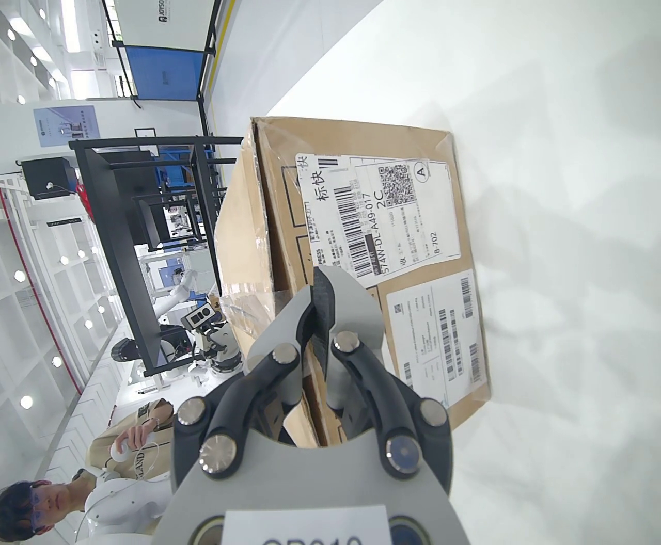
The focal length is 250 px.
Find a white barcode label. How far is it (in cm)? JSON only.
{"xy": [345, 199], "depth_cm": 14.4}
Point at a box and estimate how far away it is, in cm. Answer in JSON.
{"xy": [315, 192], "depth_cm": 13.6}
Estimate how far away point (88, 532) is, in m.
0.448
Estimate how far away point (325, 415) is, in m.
0.137
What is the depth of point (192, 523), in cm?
4.6
